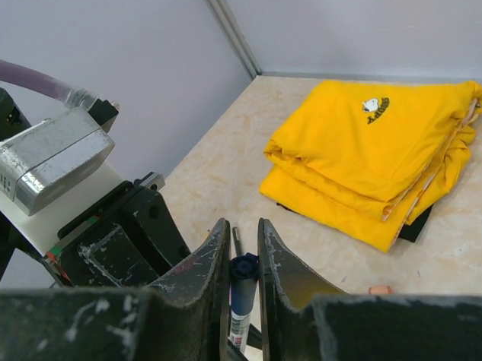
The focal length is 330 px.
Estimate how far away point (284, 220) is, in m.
0.542
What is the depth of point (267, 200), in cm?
58.9
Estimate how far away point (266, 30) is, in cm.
79.8
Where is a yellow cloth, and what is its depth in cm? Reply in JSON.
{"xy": [366, 151], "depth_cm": 50.0}
